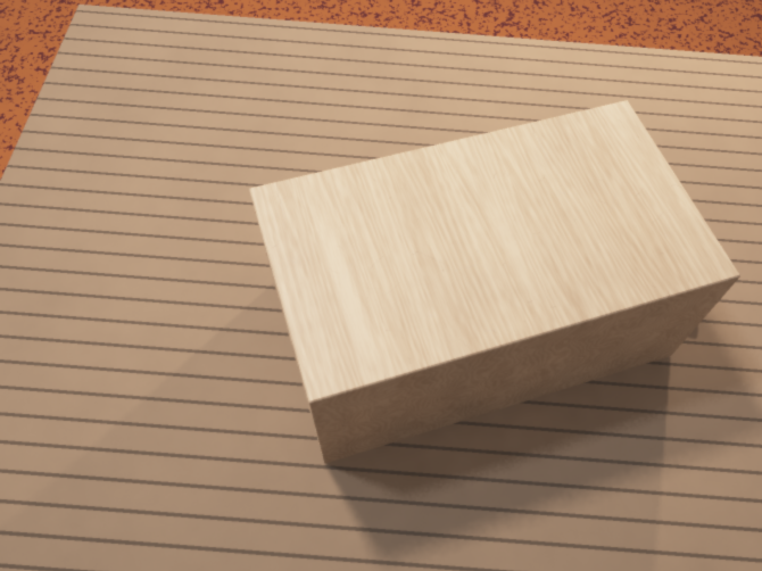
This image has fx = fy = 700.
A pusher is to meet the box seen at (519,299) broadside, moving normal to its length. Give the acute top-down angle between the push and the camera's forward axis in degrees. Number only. 17
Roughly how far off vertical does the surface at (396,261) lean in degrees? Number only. 90
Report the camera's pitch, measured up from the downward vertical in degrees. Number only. 30
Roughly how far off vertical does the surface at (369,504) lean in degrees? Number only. 90
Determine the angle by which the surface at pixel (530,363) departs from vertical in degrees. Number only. 0
